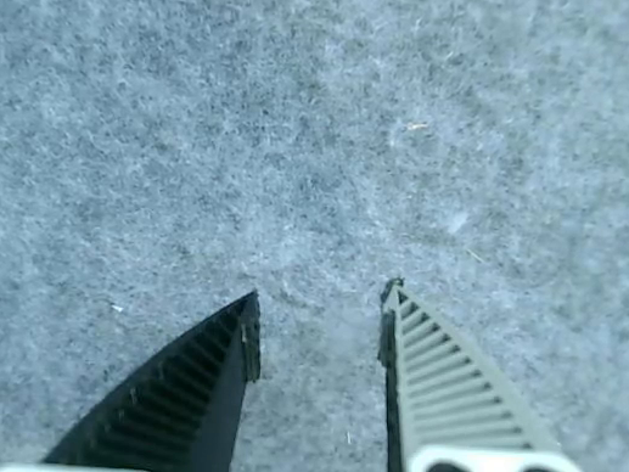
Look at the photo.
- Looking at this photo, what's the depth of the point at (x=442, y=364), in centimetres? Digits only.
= 9.4
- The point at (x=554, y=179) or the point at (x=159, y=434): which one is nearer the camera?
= point at (x=159, y=434)
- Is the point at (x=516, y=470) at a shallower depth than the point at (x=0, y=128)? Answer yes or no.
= Yes.
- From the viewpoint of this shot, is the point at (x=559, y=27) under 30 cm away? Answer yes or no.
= Yes.
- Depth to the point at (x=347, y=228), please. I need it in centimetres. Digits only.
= 14.0
